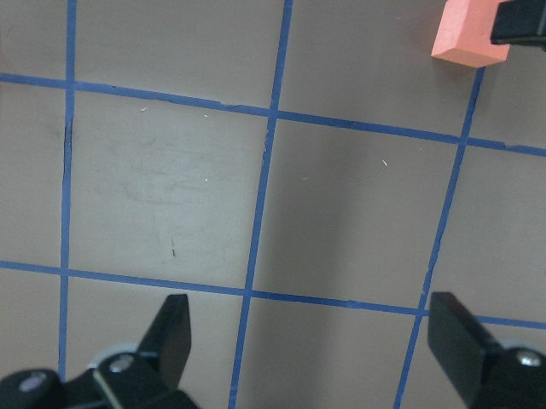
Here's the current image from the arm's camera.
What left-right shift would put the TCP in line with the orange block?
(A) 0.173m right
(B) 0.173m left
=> (A)
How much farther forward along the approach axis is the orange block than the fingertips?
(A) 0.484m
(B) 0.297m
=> (B)
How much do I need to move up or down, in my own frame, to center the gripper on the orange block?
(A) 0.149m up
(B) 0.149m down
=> (A)
